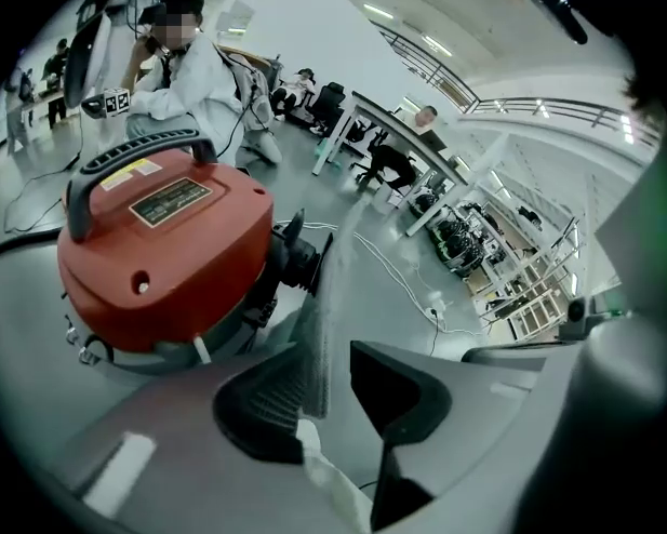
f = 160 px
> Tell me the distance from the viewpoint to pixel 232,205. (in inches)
4.2 in.
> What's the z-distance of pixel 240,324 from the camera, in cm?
15.7 cm.
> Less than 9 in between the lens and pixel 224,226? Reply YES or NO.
YES.
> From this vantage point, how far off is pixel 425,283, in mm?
1171 mm.
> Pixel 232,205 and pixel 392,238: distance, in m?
1.380 m.
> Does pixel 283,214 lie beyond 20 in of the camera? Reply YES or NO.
YES.
